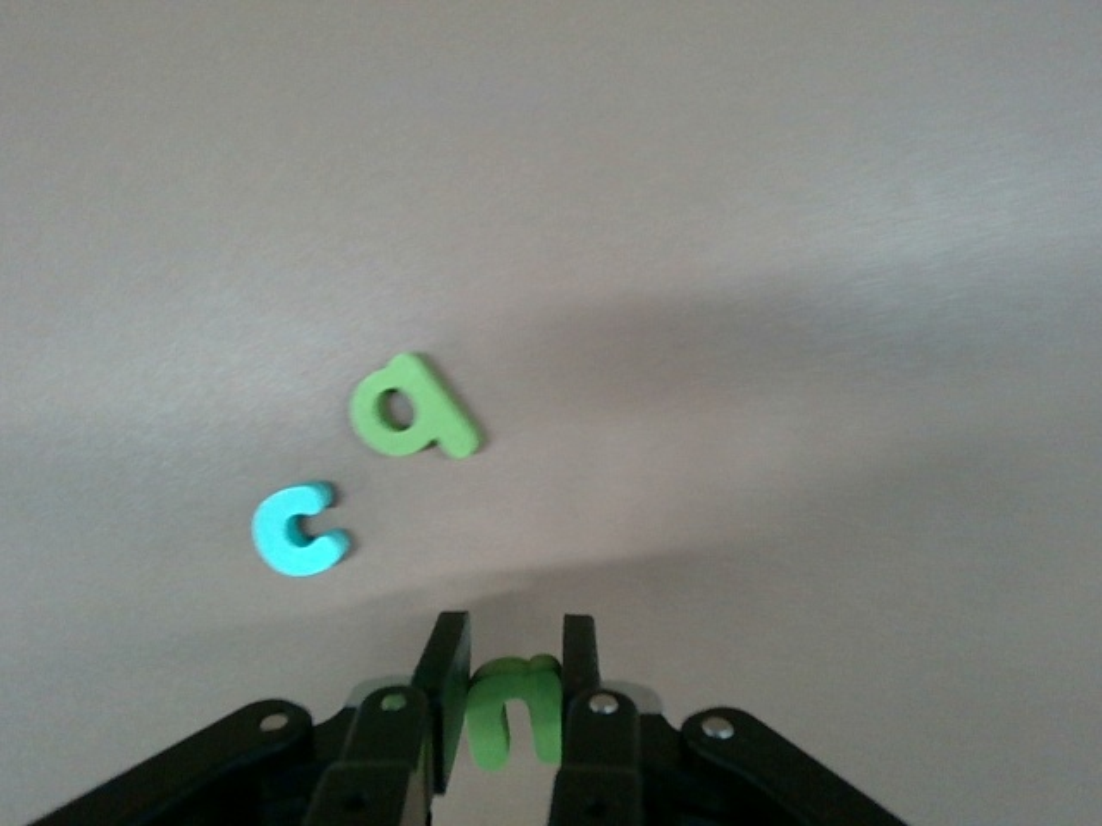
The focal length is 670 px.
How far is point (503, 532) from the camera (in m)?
0.188
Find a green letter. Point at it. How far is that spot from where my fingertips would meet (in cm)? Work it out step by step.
Where the fingertips would meet: pixel (514, 672), depth ≈ 16.4 cm
Green letter: pixel (441, 422), depth ≈ 17.7 cm
Forward = object depth - fingertip depth = 17.7 - 16.4 = 1.3 cm
Right of the fingertips ≈ -2.0 cm
Down from the fingertips ≈ -6.2 cm
Straight-line distance = √(forward² + right² + down²) = √(1.3² + (-2.0)² + (-6.2)²) = 6.6 cm
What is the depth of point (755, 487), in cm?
18.7
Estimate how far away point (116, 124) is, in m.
0.177
